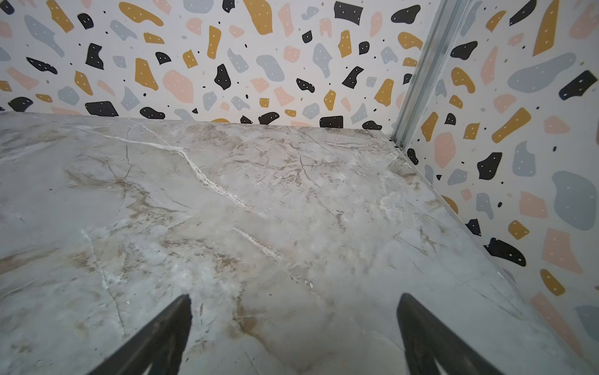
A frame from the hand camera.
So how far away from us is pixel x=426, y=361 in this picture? About 7.9 cm.
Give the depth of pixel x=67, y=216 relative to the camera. About 23.7 cm.
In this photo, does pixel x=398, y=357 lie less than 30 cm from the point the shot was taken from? Yes.
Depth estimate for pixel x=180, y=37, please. About 38.3 cm.
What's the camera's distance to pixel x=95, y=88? About 41.9 cm.
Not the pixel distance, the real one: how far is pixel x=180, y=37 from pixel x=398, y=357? About 52.4 cm.
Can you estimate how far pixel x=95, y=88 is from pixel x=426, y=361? About 61.2 cm.
